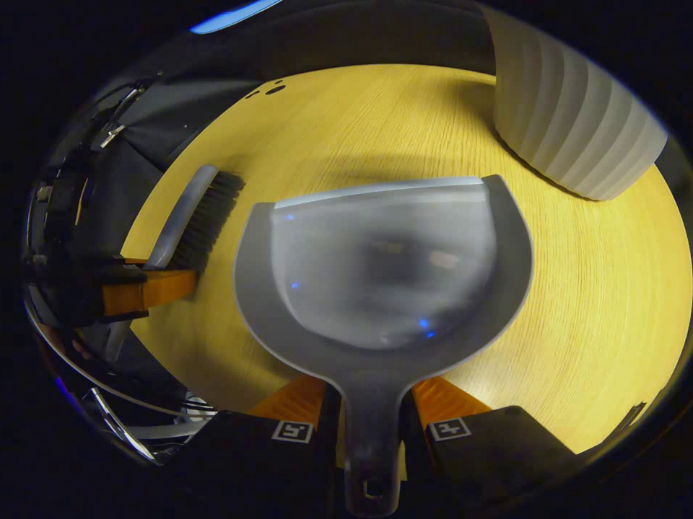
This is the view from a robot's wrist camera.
<question>Which one's further back, the spot at <473, 123> or the dustpan @ <381, 267>?</question>
<answer>The spot at <473, 123></answer>
<question>What's the depth of the spot at <372, 153> in this frame?</question>
<answer>0.198 metres</answer>
<question>From this vantage point, how far off is the spot at <400, 314>?</question>
<answer>0.143 metres</answer>
